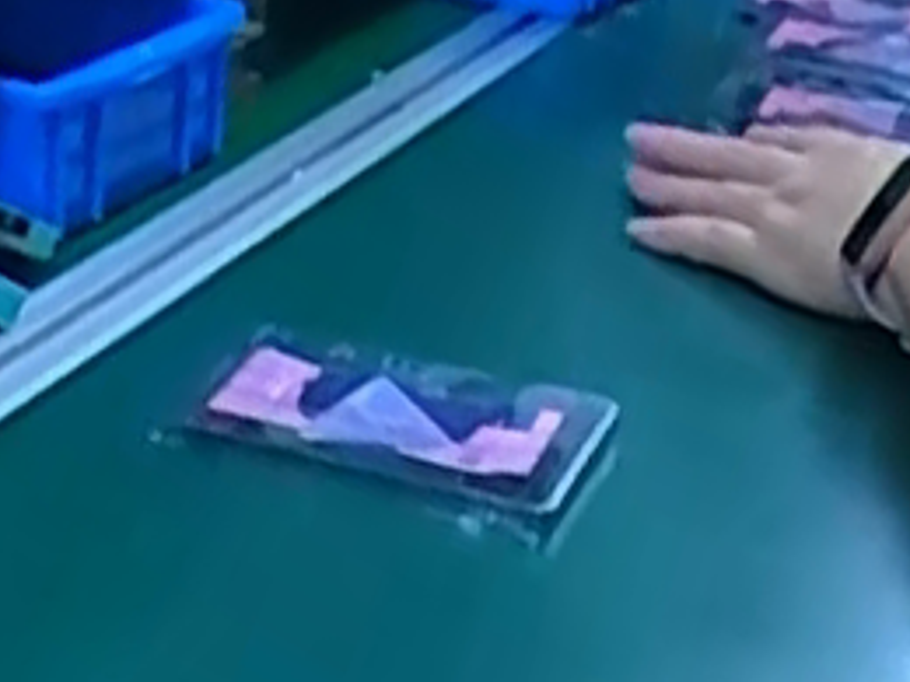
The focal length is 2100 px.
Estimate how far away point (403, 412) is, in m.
0.618
